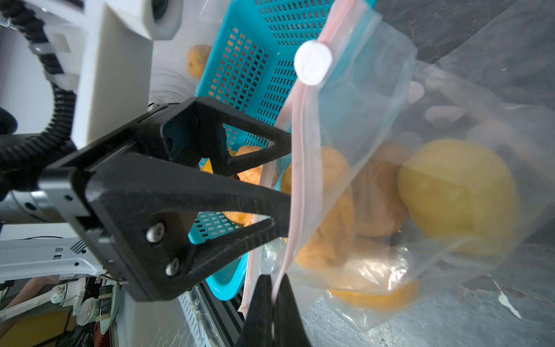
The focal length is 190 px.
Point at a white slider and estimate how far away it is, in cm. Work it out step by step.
Location: (312, 63)
Opposite edges: (294, 56), (329, 69)
Size in the image = √((329 − 294)² + (69 − 56)²) = 37 px
True size ≈ 1.6 cm
Distance = focal length × true size / size in the image = 190 × 1.6 / 37 = 8.2 cm
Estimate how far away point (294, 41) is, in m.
0.319
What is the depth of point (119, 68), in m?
0.088
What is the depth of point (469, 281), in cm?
16.2
